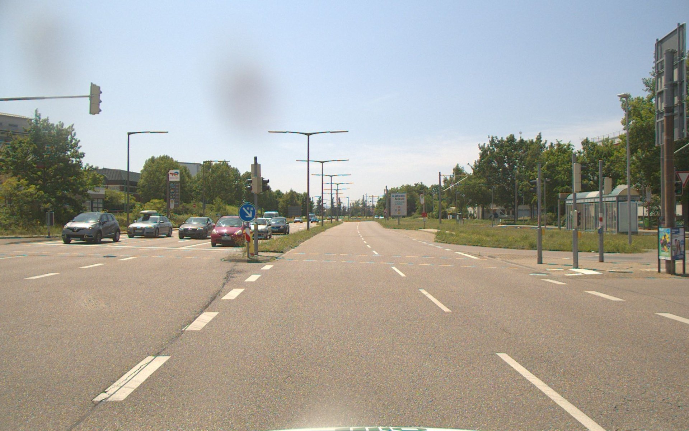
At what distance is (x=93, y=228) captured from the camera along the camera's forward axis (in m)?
29.8

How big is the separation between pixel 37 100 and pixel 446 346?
22.6 metres

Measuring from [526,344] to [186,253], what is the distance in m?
18.7

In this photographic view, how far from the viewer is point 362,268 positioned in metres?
17.3

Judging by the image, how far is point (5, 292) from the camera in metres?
11.4

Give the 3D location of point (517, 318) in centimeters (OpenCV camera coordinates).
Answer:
(261, 159, 905)

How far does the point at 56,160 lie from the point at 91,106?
28.4 meters

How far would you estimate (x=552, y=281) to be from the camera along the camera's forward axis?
1461 centimetres

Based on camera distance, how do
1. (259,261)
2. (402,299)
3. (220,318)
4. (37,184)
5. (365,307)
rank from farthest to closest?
(37,184)
(259,261)
(402,299)
(365,307)
(220,318)

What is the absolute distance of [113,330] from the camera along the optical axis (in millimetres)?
7820

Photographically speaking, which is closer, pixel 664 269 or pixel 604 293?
pixel 604 293

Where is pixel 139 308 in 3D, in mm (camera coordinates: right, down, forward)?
(-3506, 1523, 9619)

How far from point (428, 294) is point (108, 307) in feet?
19.5

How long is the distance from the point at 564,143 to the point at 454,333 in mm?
73408

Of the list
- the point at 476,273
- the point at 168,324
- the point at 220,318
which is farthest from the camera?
the point at 476,273

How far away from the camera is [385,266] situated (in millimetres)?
18366

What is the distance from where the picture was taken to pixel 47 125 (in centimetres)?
4881

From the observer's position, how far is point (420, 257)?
22624mm

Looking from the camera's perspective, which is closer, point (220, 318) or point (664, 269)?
point (220, 318)

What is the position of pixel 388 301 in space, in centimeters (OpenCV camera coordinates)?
(70, 157, 1068)

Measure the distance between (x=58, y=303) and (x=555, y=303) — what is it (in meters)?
8.86

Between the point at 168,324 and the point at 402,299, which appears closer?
the point at 168,324

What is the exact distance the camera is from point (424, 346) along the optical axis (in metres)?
6.95
